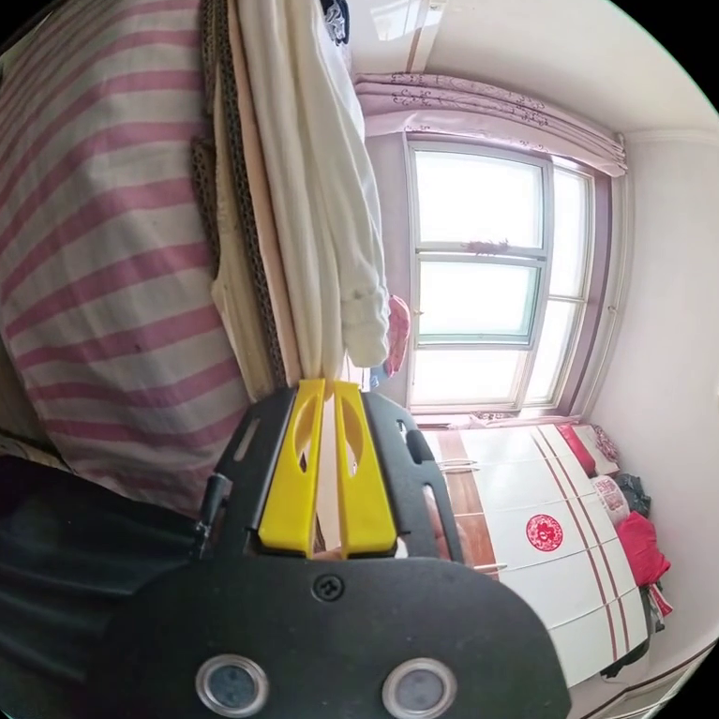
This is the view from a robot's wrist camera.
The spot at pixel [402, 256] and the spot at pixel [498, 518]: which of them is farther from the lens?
The spot at pixel [402, 256].
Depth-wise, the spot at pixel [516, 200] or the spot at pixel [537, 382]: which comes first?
The spot at pixel [516, 200].
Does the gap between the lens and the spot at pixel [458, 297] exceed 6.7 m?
No.
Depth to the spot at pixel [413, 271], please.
2.67 m.
